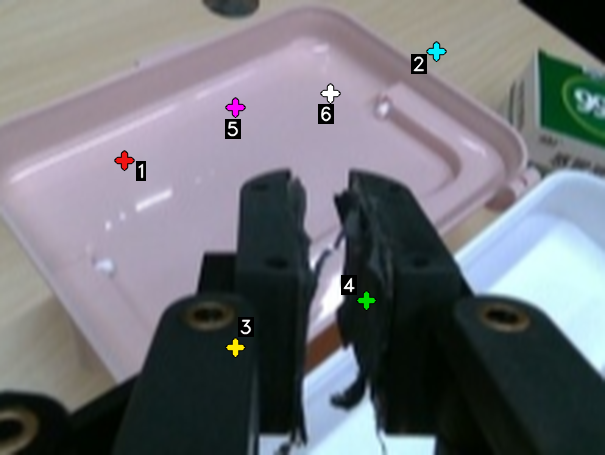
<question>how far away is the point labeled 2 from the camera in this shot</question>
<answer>507 millimetres</answer>
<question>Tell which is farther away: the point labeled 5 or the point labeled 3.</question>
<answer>the point labeled 5</answer>
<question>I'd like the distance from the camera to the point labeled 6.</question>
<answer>326 millimetres</answer>
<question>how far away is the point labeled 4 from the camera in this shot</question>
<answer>86 millimetres</answer>
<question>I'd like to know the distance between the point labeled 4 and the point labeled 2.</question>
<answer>461 millimetres</answer>
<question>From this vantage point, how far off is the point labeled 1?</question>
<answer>279 millimetres</answer>
